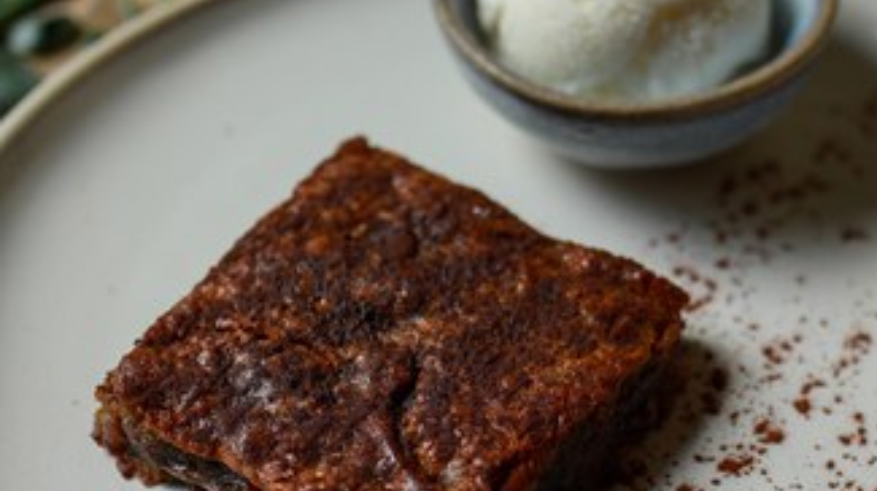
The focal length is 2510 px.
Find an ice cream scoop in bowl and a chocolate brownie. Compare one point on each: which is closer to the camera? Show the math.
Ice cream scoop in bowl: at (635, 9), depth ≈ 50.9 cm
Chocolate brownie: at (398, 381), depth ≈ 46.3 cm
Depths: 46.3 < 50.9
Closer: chocolate brownie
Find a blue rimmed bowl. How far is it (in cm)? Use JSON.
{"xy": [659, 117], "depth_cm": 49.9}
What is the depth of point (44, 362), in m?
0.484
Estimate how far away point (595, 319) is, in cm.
47.4
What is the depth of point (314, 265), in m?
0.482
